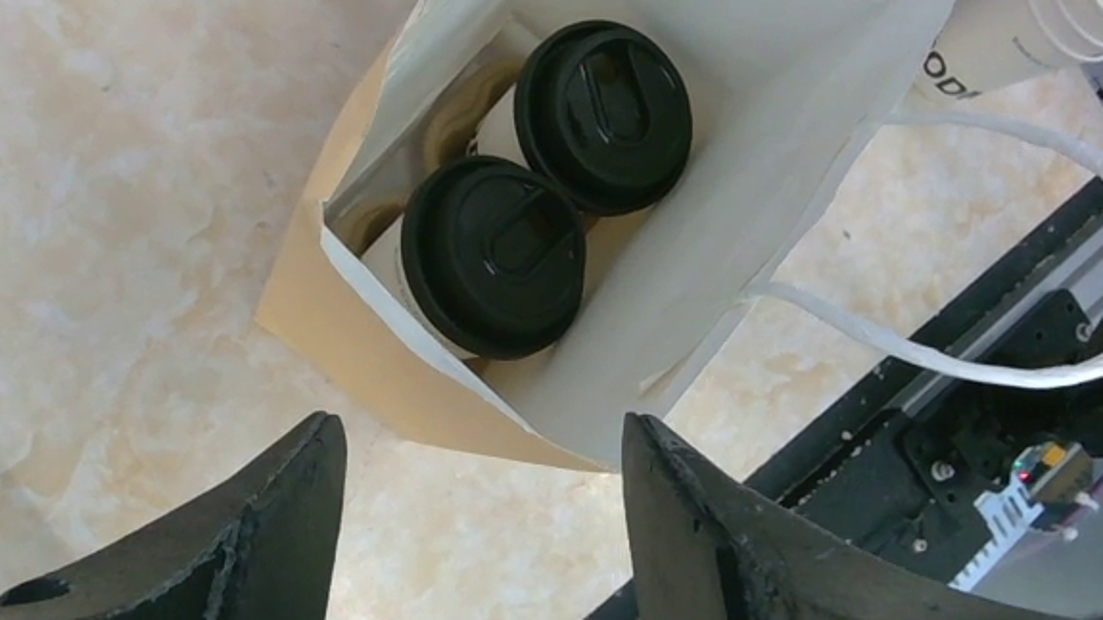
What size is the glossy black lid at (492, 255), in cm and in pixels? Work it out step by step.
Real span ≈ 8.3 cm
Edges: (492, 158), (492, 357)
Span in pixels = 357 - 158 = 199 px
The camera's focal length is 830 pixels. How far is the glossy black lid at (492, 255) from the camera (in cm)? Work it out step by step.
Distance = focal length * real span / span in pixels = 830 * 8.3 / 199 = 34.6 cm
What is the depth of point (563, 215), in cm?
35.7
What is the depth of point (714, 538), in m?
0.089
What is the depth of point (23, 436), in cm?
41.5
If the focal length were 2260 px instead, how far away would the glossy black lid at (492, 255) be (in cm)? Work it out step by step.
Distance = focal length * real span / span in pixels = 2260 * 8.3 / 199 = 94.3 cm
